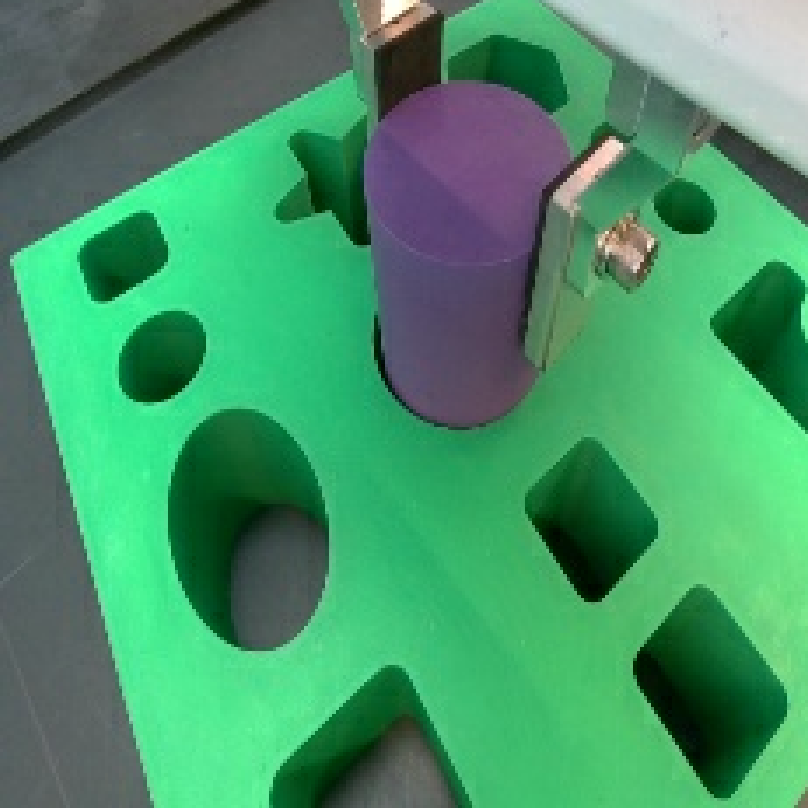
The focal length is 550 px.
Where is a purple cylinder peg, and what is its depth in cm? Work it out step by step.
Position in the image: (459, 176)
Opposite edges: (370, 239), (529, 265)
Apparent size = sqrt((529 - 370)**2 + (265 - 239)**2) = 161 px
Physical size ~ 3.7 cm
Distance = focal length * physical size / apparent size = 550 * 3.7 / 161 = 12.6 cm
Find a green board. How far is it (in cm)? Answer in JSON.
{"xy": [666, 575], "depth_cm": 13.6}
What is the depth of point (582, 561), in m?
0.187
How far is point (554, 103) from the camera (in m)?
0.239
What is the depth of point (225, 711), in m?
0.123
